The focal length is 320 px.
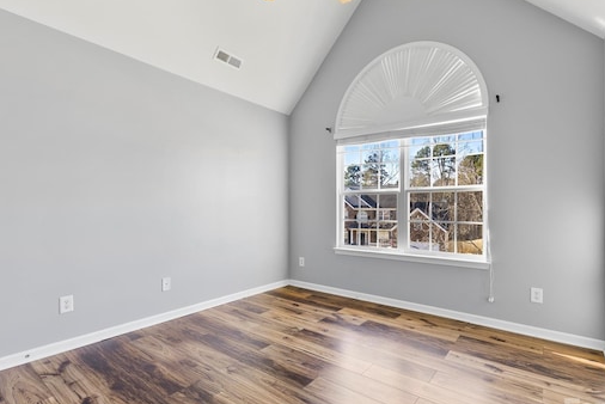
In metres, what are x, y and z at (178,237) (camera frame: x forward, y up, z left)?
(3.14, -0.36, 1.23)

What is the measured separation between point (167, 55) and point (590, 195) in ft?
12.2

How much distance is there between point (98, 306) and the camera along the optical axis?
258 cm

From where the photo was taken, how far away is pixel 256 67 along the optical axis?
3.53 meters

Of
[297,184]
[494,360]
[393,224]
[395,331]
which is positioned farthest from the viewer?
[297,184]

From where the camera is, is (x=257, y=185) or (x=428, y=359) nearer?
(x=428, y=359)

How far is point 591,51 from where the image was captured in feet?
7.87

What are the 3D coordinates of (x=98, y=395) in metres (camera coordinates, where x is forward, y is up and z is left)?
(1.82, -1.13, 1.19)

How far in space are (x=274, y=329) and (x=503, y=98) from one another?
2859 millimetres

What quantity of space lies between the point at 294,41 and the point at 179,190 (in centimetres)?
204

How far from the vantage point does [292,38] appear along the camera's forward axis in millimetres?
3504

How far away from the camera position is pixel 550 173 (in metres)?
2.55

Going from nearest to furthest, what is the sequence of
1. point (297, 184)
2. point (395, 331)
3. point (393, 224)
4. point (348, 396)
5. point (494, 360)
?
point (348, 396)
point (494, 360)
point (395, 331)
point (393, 224)
point (297, 184)

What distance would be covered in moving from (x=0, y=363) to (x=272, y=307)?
2.12 metres

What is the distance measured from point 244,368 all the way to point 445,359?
4.64 feet

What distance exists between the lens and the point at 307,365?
2.15 meters

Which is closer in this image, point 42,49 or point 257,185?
point 42,49

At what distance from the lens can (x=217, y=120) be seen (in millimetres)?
3501

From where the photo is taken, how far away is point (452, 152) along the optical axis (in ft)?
10.3

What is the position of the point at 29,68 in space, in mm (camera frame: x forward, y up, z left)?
(2279, 936, 1927)

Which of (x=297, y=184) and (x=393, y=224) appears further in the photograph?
(x=297, y=184)

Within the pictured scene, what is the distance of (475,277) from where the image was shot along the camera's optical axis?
2.87m

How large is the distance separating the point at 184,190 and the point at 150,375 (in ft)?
5.63
